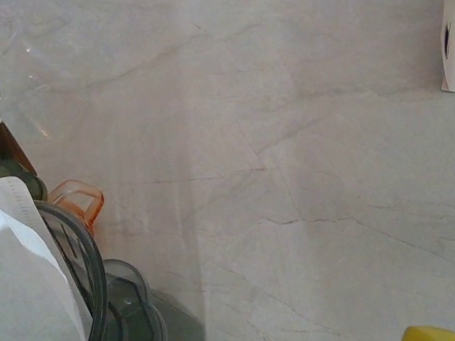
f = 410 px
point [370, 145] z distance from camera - 341 mm.
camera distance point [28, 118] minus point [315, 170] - 116 mm.
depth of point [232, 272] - 314 mm.
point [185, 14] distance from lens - 474 mm.
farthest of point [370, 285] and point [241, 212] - Point [241, 212].
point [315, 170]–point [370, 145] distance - 46 mm.
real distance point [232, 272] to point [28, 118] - 310 mm.
